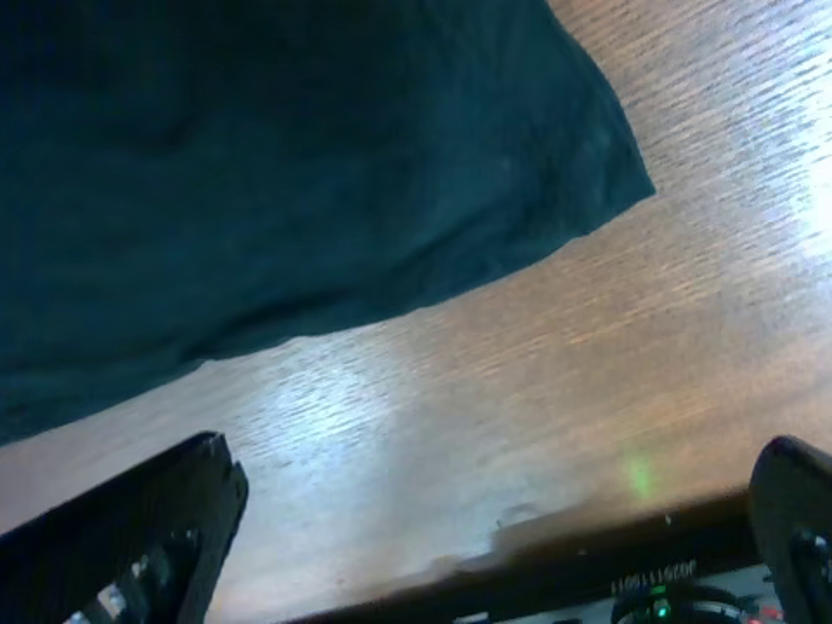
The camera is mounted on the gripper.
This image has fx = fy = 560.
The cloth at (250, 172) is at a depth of 176 millimeters.
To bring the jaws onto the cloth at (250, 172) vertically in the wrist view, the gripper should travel 37 millimeters up.
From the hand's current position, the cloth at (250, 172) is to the left.
